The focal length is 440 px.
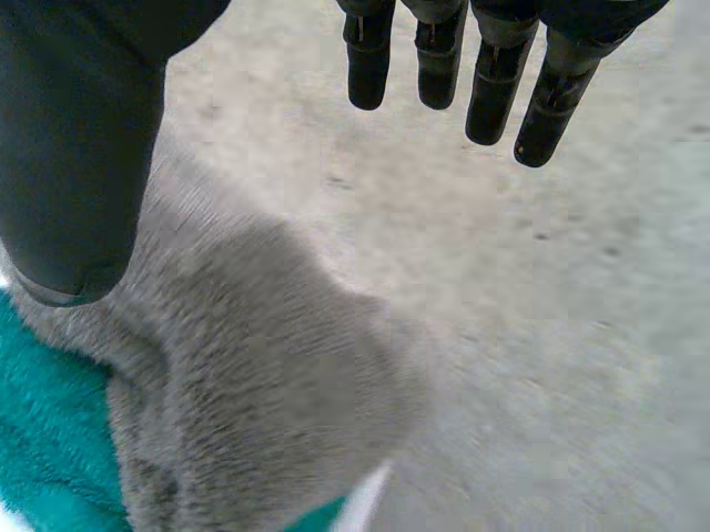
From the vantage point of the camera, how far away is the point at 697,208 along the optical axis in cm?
44.2

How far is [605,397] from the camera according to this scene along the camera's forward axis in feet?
1.609

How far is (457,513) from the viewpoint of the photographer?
562 mm

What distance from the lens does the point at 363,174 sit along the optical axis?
0.545 metres

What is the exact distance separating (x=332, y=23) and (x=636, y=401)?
565mm

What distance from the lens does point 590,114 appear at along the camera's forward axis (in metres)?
0.461

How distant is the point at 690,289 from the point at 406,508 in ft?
1.419

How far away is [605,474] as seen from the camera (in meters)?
0.501

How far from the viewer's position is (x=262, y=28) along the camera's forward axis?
22.08 inches

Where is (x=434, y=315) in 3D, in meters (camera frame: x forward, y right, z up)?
(0.539, 0.102, -0.065)

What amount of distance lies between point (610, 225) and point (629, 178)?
5.1 centimetres

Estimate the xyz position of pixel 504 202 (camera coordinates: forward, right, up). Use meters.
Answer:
(0.498, 0.175, 0.069)

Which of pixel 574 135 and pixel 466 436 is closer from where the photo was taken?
pixel 574 135

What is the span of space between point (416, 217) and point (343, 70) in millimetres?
203

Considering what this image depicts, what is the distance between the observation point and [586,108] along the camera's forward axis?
1.513 ft

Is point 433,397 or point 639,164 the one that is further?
point 433,397
